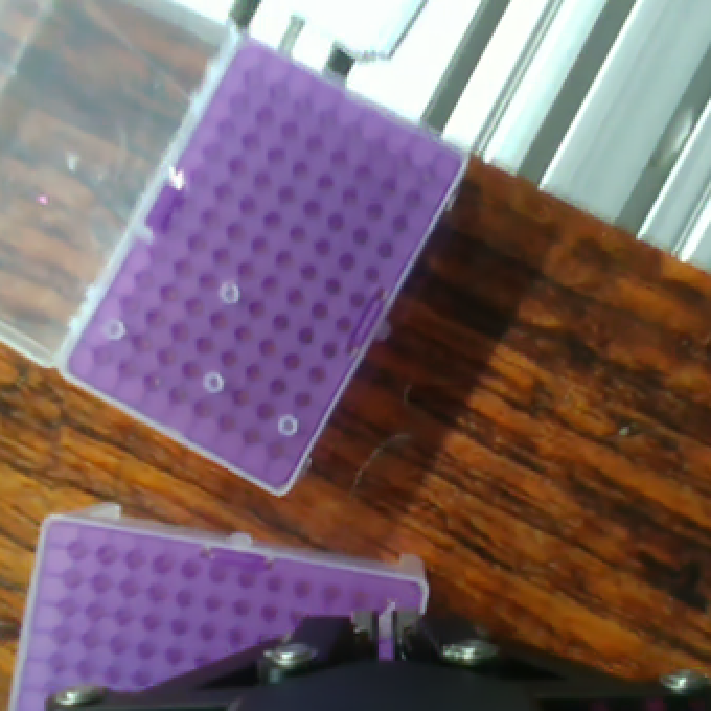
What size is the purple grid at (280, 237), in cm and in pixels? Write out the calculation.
Physical span ≈ 12.0 cm
Opposite edges: (172, 435), (356, 100)
Apparent span = √((356 - 172)² + (435 - 100)²) = 382 px
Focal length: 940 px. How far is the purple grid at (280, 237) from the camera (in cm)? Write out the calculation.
Distance from the camera = focal length × physical span / apparent span = 940 × 12.0 / 382 = 29.5 cm
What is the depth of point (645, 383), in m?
0.338
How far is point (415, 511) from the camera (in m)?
0.339
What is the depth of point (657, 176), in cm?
34.2
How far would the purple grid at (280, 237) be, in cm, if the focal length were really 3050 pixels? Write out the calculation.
Distance from the camera = focal length × physical span / apparent span = 3050 × 12.0 / 382 = 95.8 cm
